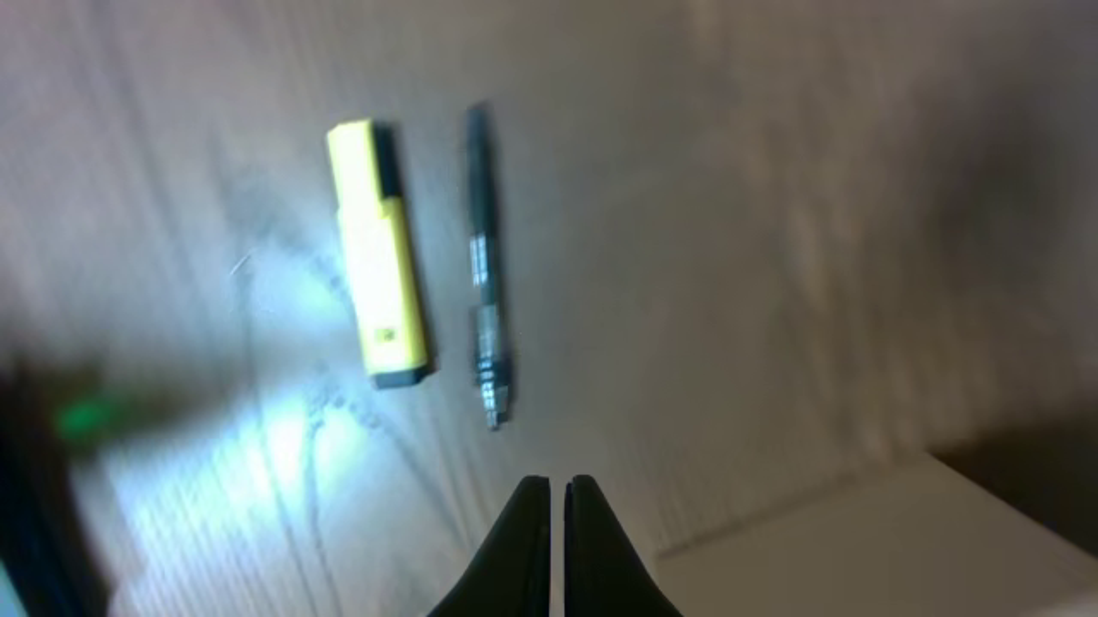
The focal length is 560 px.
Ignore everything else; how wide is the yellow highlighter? 3 cm
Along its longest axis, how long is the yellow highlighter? 11 cm
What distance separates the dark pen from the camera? 25 cm
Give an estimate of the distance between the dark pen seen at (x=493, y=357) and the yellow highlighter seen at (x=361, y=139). 11 cm
